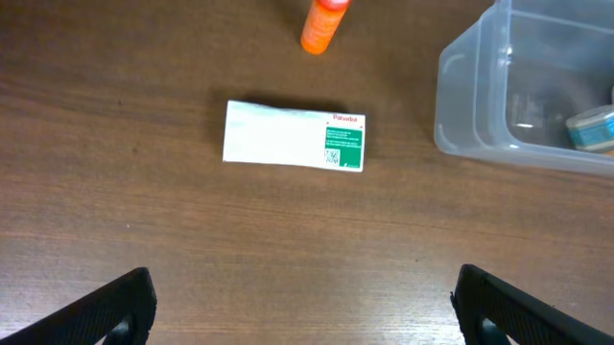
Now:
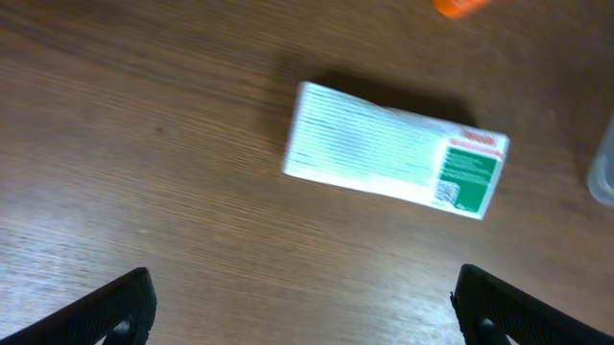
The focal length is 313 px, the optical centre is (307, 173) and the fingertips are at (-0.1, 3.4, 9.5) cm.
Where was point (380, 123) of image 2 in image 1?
[280, 118]
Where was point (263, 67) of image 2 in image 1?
[201, 100]
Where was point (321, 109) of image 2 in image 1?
[240, 115]
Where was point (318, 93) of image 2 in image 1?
[236, 106]
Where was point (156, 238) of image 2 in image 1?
[138, 230]
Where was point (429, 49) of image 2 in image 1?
[308, 74]
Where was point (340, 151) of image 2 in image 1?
[257, 139]
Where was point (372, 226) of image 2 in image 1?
[295, 196]
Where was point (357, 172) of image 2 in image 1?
[270, 150]
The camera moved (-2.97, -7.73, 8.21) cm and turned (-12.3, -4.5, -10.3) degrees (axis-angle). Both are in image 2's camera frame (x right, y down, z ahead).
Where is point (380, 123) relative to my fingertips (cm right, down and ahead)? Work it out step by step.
In image 1: (280, 118)
Lens distortion: small
With the camera's turn undone = (280, 118) rotated by (12.3, 4.5, 10.3) degrees = (321, 43)
Parallax in y = 43 - 123 = -80 px
Pixels from centre = 43 - 173 = -130 px
Depth = (focal length * move down - pixels from centre * move ahead) / parallax = (313 * (-7.73) - (-130) * 8.21) / (-80) = (-2419.49 - (-1067.3)) / (-80) = -1352.19 / (-80) = 16.9 cm
Right of the camera = (x - centre x) * depth / focal length = (380 - 307) * 16.9 / 313 = 3.9 cm
Down from the camera = (y - centre y) * depth / focal length = (123 - 173) * 16.9 / 313 = -2.7 cm
Offset = (right, down, depth) - fingertips = (3.9, -2.7, 16.9) - (-0.1, 3.4, 9.5) = (4.0, -6.1, 7.4) cm
Would the fingertips close on that exact spot? no
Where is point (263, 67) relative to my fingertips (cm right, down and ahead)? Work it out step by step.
In image 1: (201, 100)
Lens distortion: small
With the camera's turn undone = (201, 100) rotated by (12.3, 4.5, 10.3) degrees = (242, 10)
Parallax in y = 10 - 67 = -57 px
Pixels from centre = 10 - 173 = -163 px
Depth = (focal length * move down - pixels from centre * move ahead) / parallax = (313 * (-7.73) - (-163) * 8.21) / (-57) = (-2419.49 - (-1338.23)) / (-57) = -1081.26 / (-57) = 19.0 cm
Right of the camera = (x - centre x) * depth / focal length = (263 - 307) * 19.0 / 313 = -2.7 cm
Down from the camera = (y - centre y) * depth / focal length = (67 - 173) * 19.0 / 313 = -6.4 cm
Offset = (right, down, depth) - fingertips = (-2.7, -6.4, 19.0) - (-0.1, 3.4, 9.5) = (-2.6, -9.8, 9.5) cm
Would the fingertips close on that exact spot? no
